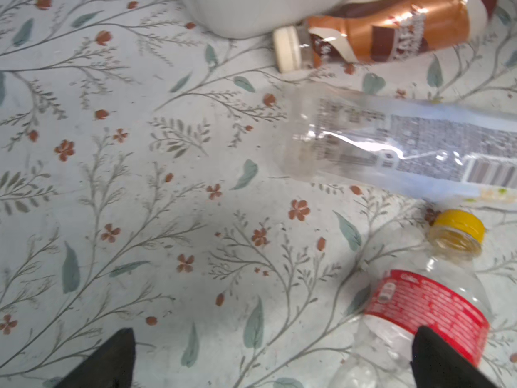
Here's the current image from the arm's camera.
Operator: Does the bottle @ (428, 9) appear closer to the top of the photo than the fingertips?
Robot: Yes.
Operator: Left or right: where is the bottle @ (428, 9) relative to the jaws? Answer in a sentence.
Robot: Horizontally, the bottle @ (428, 9) is offset from the gripper to the right.
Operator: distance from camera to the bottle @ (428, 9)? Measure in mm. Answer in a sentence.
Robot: The camera sees the bottle @ (428, 9) at a depth of 202 millimetres.
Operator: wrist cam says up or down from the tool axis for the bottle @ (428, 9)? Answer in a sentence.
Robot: To be aimed dead at the bottle @ (428, 9), I should move in my camera view up.
